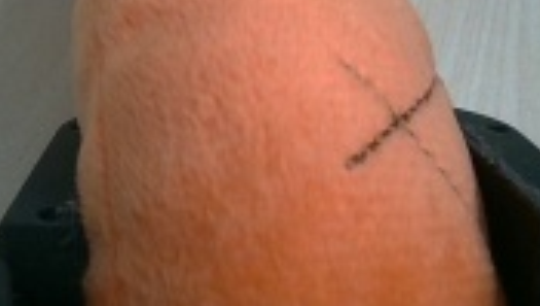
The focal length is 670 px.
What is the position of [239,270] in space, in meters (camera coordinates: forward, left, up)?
(0.068, 0.003, -0.012)

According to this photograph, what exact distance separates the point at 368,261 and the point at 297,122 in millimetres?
16

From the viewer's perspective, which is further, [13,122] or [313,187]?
[13,122]

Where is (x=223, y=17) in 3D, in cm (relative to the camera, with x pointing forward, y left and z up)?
(7.6, 0.5, 1.5)

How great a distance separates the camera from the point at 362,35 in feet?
0.26

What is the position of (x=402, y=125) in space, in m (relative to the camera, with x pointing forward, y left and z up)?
(0.077, -0.015, 0.003)

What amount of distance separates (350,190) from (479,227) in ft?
0.07

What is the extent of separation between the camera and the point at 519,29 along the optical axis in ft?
0.56

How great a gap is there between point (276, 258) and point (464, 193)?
27 mm

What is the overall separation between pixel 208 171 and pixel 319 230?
0.01m

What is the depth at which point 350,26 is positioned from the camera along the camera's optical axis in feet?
0.26

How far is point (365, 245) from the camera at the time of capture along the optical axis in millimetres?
70

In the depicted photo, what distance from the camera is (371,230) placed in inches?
2.77

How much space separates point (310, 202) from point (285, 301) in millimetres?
10

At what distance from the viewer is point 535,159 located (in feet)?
0.29

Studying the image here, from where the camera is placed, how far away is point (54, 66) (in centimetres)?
12.5

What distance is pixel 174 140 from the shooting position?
7.2cm

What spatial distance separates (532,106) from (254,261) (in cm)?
11.6

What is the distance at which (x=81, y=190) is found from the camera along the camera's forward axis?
0.08 m

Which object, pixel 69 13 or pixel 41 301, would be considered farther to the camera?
pixel 69 13

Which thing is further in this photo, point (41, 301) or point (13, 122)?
point (13, 122)
